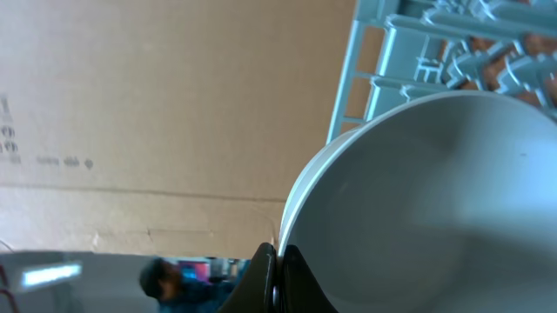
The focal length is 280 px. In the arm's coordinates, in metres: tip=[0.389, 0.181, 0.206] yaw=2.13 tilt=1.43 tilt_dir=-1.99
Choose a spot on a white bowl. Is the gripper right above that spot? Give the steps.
White bowl: at (435, 209)
Where the gripper would land: (535, 270)
Offset right in the picture ≈ -0.015 m
Offset up in the picture ≈ 0.029 m
Picture right, in the arm's axes = (cos(yaw), sin(yaw)) = (cos(2.13), sin(2.13)) = (-0.531, 0.848)
Picture up, in the arm's axes = (-sin(yaw), cos(yaw)) = (-0.848, -0.531)
Move = offset right * picture right + offset up * picture up = -0.015 * (-0.531, 0.848) + 0.029 * (-0.848, -0.531) = (-0.017, -0.028) m
New position = tip + move = (0.389, 0.181) + (-0.017, -0.028) = (0.372, 0.153) m
Length of the move = sqrt((-0.017)^2 + (-0.028)^2) = 0.033 m
Lined up (within 0.02 m)? 0.033 >= 0.02, so no
